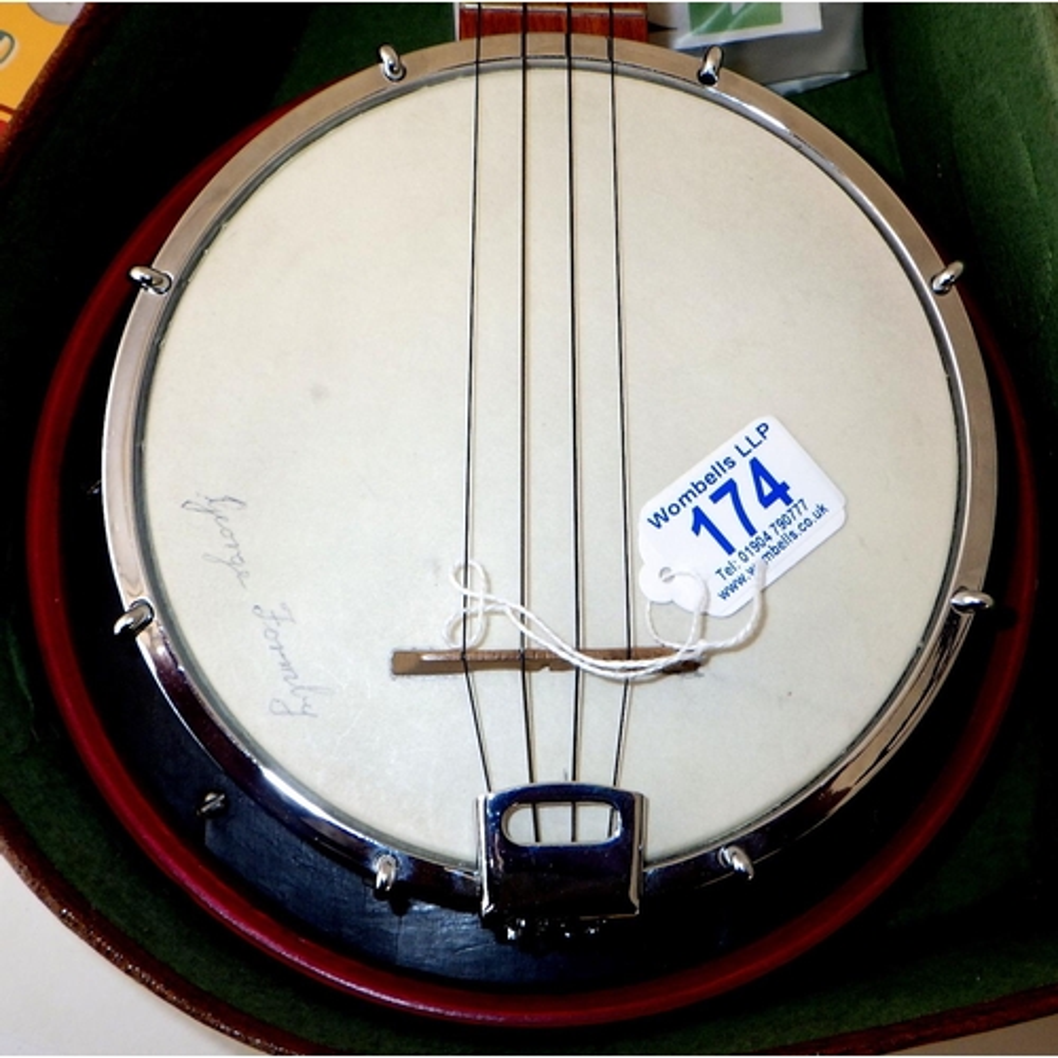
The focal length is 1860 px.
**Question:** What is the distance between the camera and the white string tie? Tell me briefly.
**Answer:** Roughly 17.3 inches.

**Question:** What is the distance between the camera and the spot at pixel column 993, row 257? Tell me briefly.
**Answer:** Roughly 21.7 inches.

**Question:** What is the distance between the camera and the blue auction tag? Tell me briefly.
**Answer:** Roughly 17.8 inches.

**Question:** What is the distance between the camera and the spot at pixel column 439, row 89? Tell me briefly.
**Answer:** Roughly 18.9 inches.

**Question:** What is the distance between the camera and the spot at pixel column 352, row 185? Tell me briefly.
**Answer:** Roughly 18.5 inches.

